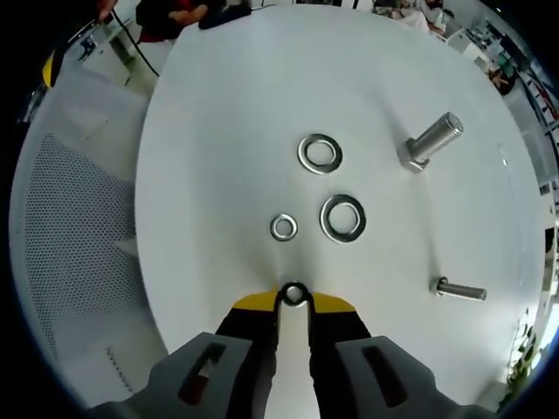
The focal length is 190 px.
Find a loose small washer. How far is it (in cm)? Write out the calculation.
Location: (283, 227)
Edge pixels: (283, 213), (283, 241)
Apparent size = 241 − 213 = 28 px
Real size ≈ 2.0 cm
Depth = focal length × real size / apparent size = 190 × 2.0 / 28 = 13.6 cm
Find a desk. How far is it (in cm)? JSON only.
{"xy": [218, 105], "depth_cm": 14.9}
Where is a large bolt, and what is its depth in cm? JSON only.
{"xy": [431, 141], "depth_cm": 10.2}
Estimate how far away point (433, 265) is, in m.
0.123
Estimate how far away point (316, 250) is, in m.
0.127
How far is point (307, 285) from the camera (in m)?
0.123
